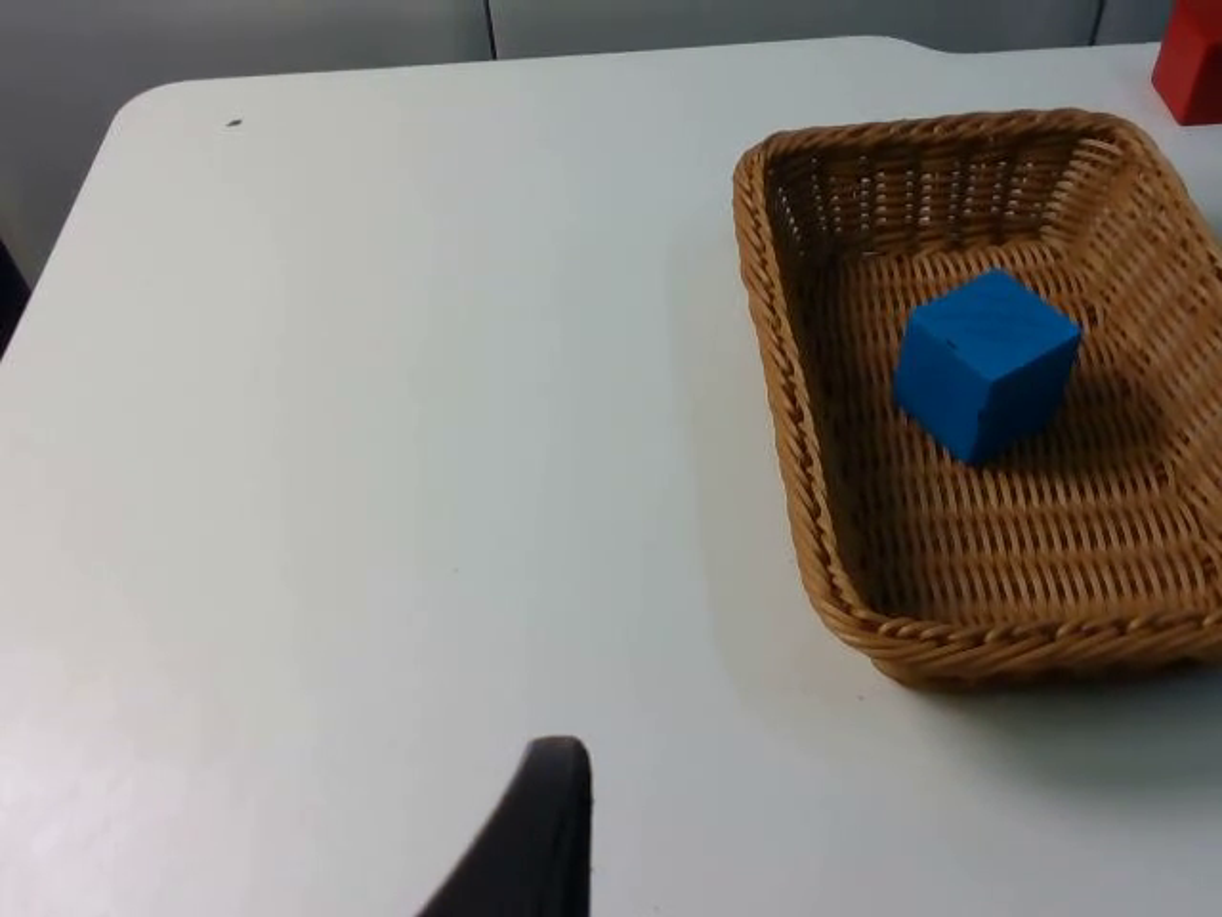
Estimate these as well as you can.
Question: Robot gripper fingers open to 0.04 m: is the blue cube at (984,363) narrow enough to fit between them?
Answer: no

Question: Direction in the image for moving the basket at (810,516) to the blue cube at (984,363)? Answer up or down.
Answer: up

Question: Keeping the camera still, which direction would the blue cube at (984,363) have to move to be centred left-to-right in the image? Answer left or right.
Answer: left

